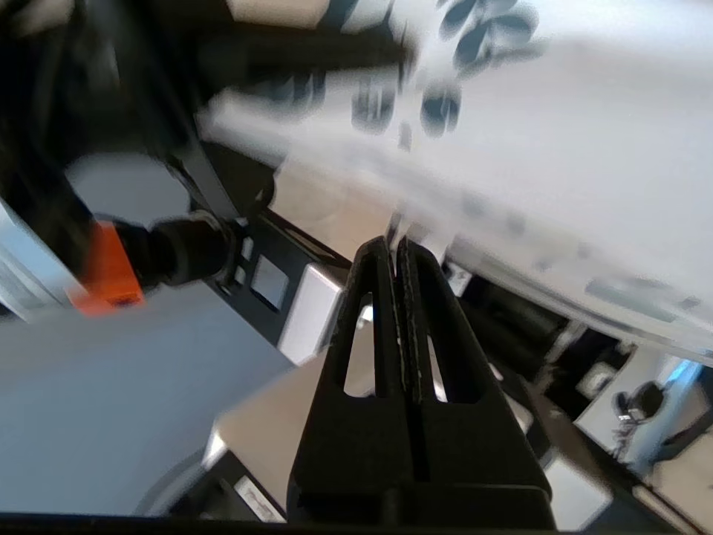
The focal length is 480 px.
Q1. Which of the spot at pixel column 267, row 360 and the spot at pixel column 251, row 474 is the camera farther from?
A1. the spot at pixel column 267, row 360

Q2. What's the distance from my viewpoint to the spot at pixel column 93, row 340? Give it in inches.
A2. 37.3 in

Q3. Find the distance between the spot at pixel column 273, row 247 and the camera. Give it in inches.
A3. 23.3 in

